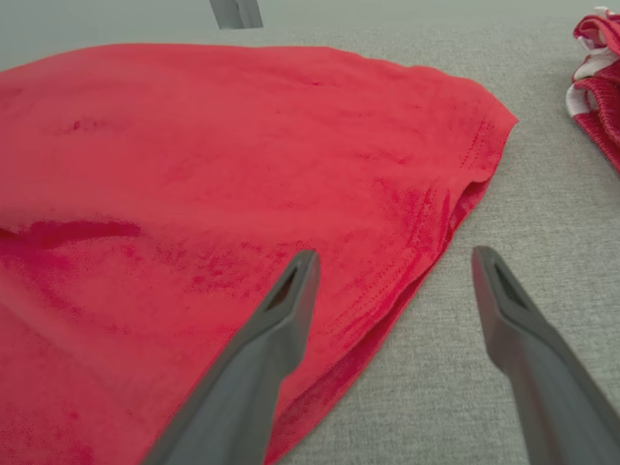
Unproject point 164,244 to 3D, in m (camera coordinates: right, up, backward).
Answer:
(-0.060, -0.005, -0.174)

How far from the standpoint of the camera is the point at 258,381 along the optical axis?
0.07 metres

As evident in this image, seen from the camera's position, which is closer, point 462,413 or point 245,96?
point 462,413

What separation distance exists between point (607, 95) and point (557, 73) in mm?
71

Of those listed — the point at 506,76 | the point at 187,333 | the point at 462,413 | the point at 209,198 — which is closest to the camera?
the point at 462,413

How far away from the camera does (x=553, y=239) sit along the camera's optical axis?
15.8 centimetres

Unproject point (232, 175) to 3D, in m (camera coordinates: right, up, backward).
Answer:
(-0.036, 0.027, -0.194)

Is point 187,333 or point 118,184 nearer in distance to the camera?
point 187,333

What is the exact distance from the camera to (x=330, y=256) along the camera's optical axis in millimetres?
162

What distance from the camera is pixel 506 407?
0.409ft

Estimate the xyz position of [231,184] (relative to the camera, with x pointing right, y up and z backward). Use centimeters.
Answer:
(-3.6, 2.3, -19.0)

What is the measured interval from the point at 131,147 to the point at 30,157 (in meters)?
0.05

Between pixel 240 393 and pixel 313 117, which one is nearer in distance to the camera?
pixel 240 393

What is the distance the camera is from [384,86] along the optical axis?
0.735ft

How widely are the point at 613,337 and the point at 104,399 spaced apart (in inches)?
7.58

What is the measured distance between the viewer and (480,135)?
0.18 m

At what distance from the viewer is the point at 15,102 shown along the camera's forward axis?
0.23 meters

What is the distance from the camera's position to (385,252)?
16.2 cm

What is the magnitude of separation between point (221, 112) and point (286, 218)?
3.20 inches

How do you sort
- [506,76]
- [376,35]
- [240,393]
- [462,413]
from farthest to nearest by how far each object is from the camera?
[376,35] > [506,76] > [462,413] > [240,393]

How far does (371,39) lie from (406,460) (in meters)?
0.29

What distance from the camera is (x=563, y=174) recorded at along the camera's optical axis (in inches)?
7.10

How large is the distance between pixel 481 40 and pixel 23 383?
34.7cm
